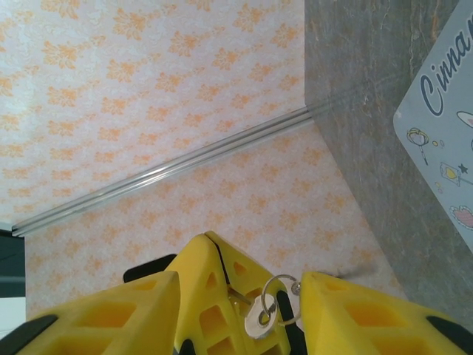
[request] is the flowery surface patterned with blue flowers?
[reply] no, they're orange
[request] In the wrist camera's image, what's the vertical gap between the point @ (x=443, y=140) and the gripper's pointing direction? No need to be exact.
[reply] up 2 centimeters
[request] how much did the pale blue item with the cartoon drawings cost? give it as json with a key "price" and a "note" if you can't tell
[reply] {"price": null, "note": "can't tell the price from the photo"}
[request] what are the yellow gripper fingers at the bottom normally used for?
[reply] grabbing and holding things
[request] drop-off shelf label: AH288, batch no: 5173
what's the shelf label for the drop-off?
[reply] AH288
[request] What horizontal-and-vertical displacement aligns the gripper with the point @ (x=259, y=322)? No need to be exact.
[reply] right 1 centimeter, then down 3 centimeters
